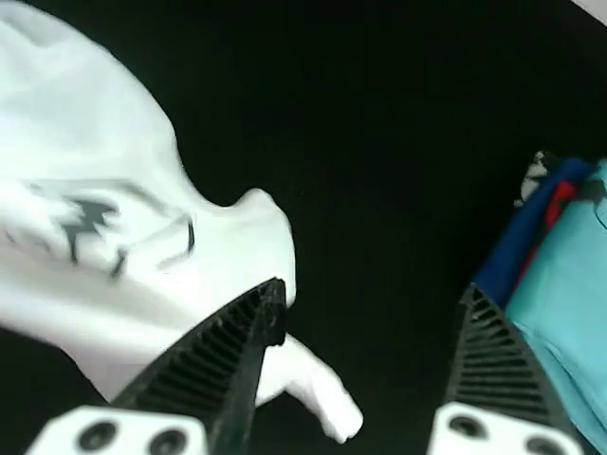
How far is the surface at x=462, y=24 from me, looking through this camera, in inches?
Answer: 14.3
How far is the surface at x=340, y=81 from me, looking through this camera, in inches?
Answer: 13.1
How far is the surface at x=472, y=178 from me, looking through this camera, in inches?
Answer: 13.2
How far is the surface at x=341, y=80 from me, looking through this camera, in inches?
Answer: 13.1
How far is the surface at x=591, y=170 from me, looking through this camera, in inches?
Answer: 12.7
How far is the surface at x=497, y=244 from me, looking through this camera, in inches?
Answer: 12.5
